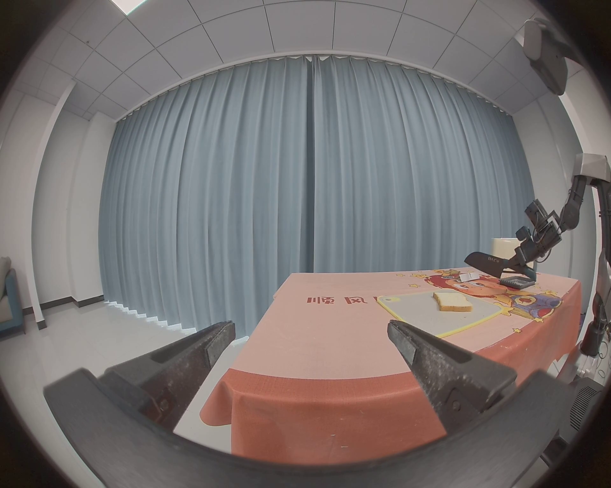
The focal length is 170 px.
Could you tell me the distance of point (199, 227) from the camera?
48.34 inches

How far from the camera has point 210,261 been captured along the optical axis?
4.040 ft

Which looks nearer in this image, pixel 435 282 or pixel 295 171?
pixel 435 282

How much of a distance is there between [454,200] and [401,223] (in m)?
0.610

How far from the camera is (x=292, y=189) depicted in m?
1.166

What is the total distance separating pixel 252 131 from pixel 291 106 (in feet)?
1.318

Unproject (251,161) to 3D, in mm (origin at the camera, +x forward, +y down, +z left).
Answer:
(1179, -642, 433)

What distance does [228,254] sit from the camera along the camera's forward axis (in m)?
1.224

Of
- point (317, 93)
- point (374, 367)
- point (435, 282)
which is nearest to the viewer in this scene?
point (374, 367)

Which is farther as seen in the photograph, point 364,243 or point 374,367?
point 364,243

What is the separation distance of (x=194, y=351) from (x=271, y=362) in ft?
0.490

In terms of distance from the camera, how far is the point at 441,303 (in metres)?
0.278

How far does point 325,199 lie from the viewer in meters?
1.169

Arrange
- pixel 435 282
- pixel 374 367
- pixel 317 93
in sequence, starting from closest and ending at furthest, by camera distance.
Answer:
pixel 374 367, pixel 435 282, pixel 317 93

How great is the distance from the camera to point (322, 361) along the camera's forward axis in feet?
0.581

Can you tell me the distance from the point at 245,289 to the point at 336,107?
66.02 inches

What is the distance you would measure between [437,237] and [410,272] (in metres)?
0.792

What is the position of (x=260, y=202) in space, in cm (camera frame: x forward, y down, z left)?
(119.7, -30.9, 34.8)

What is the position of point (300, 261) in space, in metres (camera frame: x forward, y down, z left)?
(1.157, 0.128, 0.049)

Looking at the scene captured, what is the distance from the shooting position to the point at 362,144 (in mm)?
1142

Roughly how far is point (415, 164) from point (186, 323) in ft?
8.102

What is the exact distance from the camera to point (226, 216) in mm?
1208

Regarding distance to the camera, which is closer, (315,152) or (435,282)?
(435,282)
